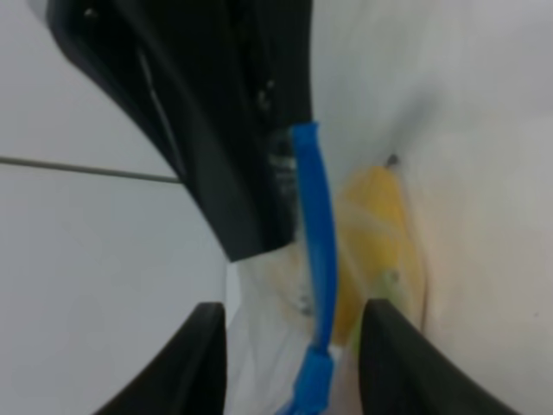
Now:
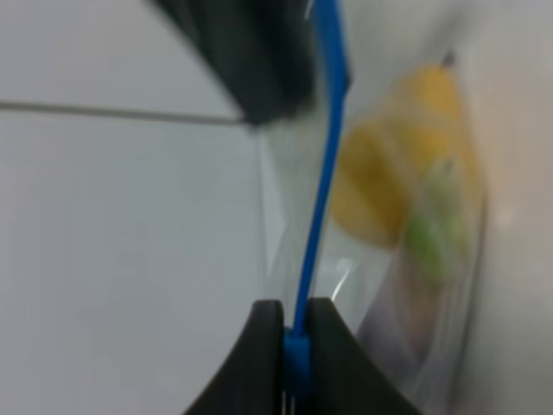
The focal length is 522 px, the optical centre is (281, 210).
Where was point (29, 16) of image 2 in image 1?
[8, 84]
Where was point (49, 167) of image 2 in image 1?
[10, 235]
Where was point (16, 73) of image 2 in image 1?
out of view
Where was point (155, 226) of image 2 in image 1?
[113, 301]
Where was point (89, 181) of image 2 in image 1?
[50, 251]
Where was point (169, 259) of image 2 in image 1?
[124, 336]
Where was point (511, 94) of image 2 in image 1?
[462, 234]
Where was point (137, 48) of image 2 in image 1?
[114, 122]
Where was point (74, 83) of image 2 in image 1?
[46, 152]
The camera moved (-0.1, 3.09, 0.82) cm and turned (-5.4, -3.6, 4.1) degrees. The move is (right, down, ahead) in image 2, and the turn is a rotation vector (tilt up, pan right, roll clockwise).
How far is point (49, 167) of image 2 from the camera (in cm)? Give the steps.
Match in image 1: (10, 235)
Lens distortion: small
Corrected for the turn = (10, 235) rotated by (5.4, 3.6, -4.1) degrees = (51, 203)
Shift in y = 203 − 167 = 36 px
Pixels from centre = 203 − 210 = -7 px
Depth = (focal length × move down − pixels from centre × move ahead) ÷ shift = (522 × 3.09 − (-7) × 0.82) ÷ 36 = (1612.98 − (-5.74)) ÷ 36 = 1618.72 ÷ 36 = 45.0 cm
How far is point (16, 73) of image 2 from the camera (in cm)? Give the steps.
Match in image 1: out of view, so can't triangulate
Estimated depth ≈ 45.8 cm
